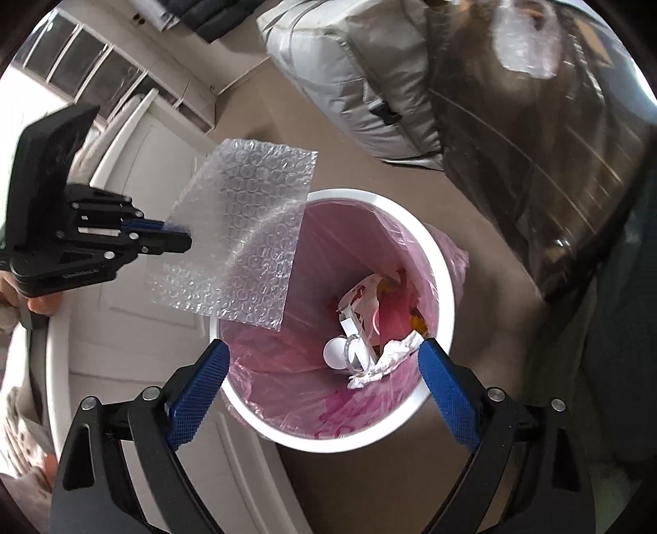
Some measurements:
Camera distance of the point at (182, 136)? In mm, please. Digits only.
603

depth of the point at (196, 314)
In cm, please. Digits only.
39.6

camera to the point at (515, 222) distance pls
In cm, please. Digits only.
31.1

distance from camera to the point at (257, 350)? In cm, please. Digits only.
30.1

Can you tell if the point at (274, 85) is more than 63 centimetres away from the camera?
yes

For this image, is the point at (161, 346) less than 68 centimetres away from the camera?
yes

